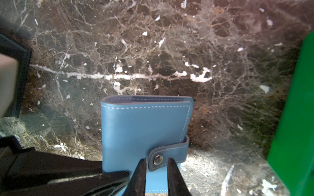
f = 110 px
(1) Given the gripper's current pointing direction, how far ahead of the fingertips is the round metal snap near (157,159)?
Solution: 0.2 inches or so.
